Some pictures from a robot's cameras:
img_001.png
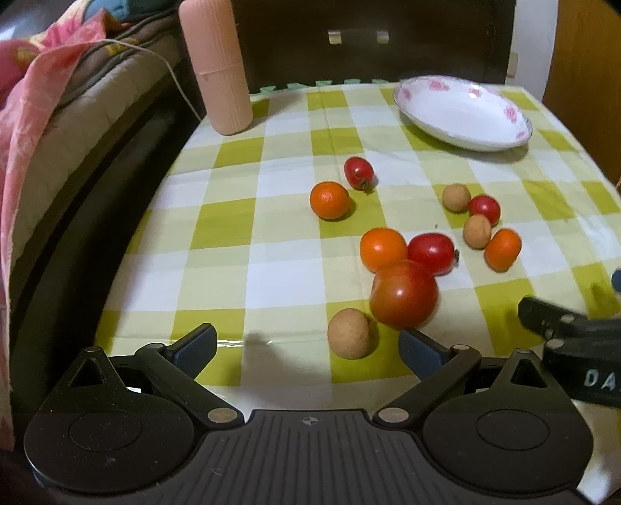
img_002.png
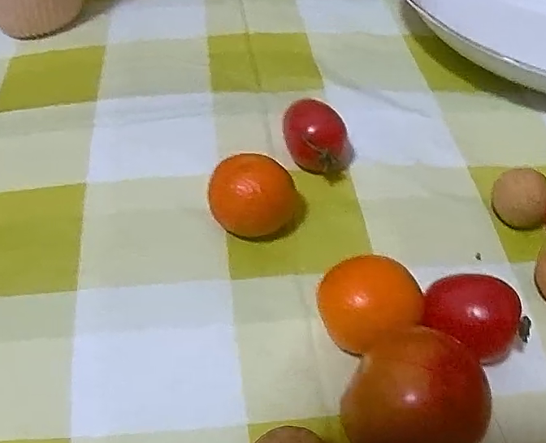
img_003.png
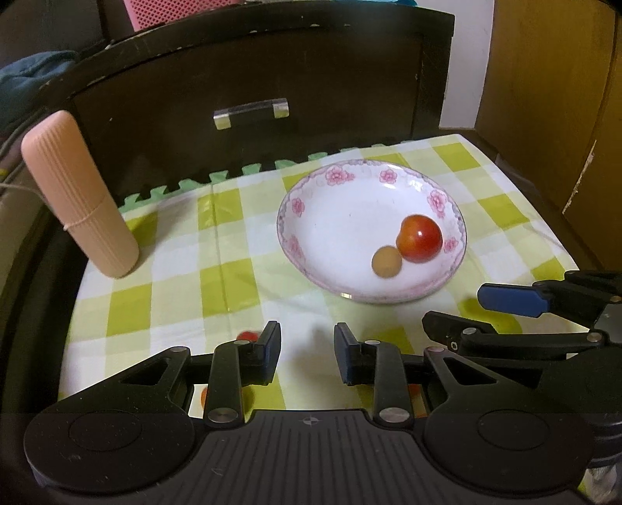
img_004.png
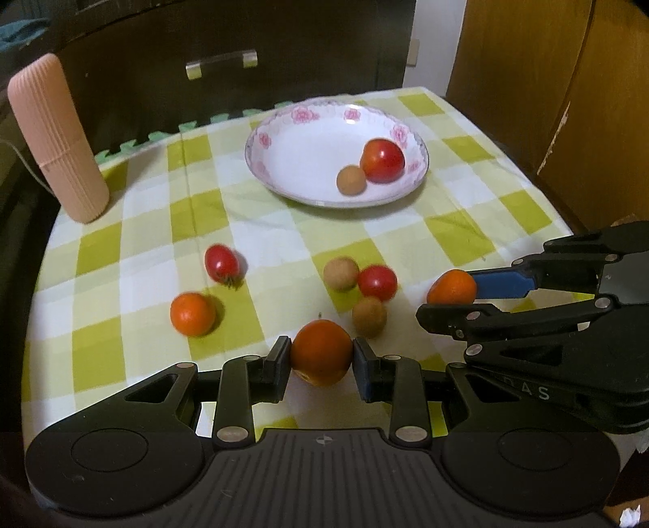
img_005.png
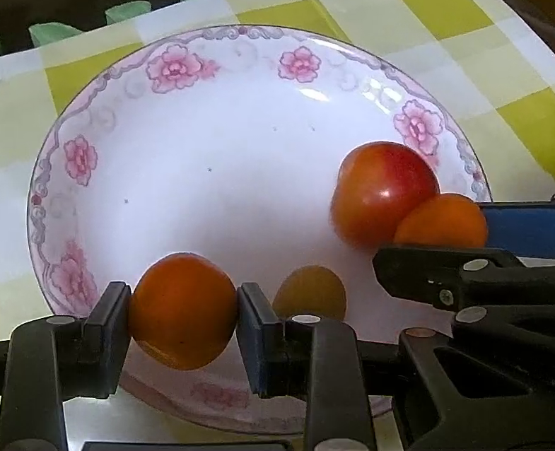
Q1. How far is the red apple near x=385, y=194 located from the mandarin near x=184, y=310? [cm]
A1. ~9.0 centimetres.

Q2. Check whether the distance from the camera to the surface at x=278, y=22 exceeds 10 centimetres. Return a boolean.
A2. True

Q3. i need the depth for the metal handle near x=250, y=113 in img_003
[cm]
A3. ~31.0 centimetres.

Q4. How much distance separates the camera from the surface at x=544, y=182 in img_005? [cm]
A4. ~26.2 centimetres.

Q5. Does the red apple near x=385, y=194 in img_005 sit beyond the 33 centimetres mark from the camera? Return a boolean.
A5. False

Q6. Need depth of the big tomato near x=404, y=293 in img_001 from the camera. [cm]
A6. ~15.8 centimetres.

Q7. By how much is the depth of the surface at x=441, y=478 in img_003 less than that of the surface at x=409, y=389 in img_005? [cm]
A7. 5.5 centimetres.

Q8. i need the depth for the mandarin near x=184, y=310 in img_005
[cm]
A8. ~13.8 centimetres.

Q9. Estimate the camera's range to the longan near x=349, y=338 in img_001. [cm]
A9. ~15.8 centimetres.

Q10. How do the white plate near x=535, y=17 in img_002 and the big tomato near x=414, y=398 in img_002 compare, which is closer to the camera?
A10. The big tomato.

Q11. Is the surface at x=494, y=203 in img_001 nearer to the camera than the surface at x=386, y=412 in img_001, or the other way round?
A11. The surface at x=386, y=412 in img_001.

